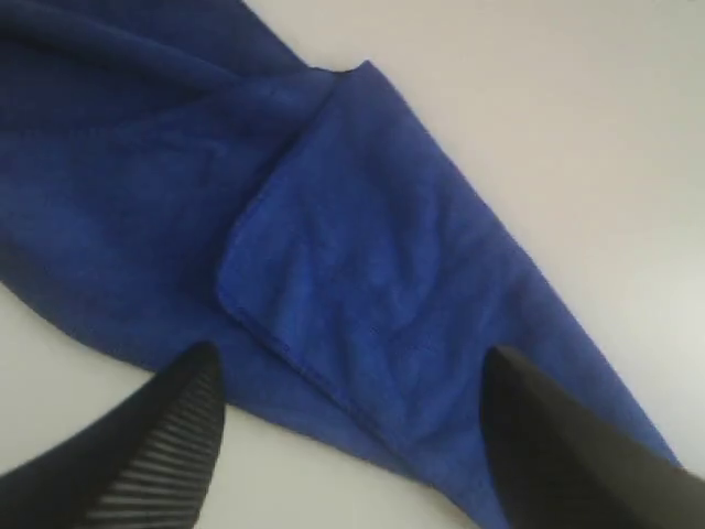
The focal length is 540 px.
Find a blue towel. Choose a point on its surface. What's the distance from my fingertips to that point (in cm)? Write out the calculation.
Where the fingertips would meet: at (348, 386), depth ≈ 12.0 cm
Blue towel: at (204, 186), depth ≈ 26.4 cm
Ahead = object depth - fingertip depth = 26.4 - 12.0 = 14.4 cm
Right of the fingertips ≈ -7.1 cm
Down from the fingertips ≈ -5.9 cm
Distance = sqrt(ahead^2 + right^2 + down^2) = sqrt(14.4^2 + (-7.1)^2 + (-5.9)^2) = 17.1 cm
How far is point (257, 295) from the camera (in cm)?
25.1
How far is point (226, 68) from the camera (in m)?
0.279
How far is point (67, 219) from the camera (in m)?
0.255
